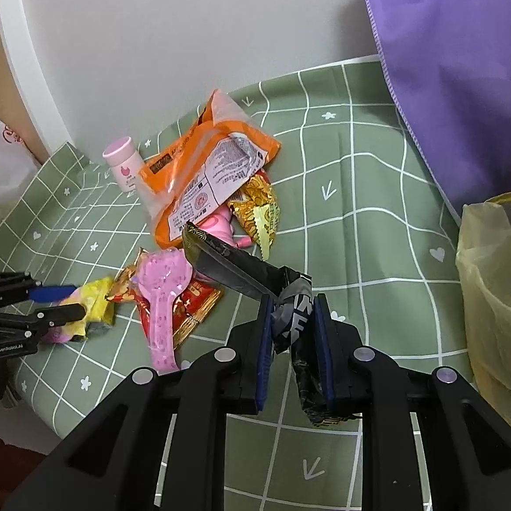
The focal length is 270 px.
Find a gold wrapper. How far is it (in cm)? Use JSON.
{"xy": [258, 208], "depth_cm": 19.7}
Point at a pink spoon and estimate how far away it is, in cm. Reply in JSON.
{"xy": [162, 292], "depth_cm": 17.7}
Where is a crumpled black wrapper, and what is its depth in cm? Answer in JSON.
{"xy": [243, 270], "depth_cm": 12.1}
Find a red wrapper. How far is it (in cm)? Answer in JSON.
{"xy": [195, 305], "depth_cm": 18.5}
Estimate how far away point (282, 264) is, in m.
0.209
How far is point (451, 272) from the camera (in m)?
0.162
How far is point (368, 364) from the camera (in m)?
0.073
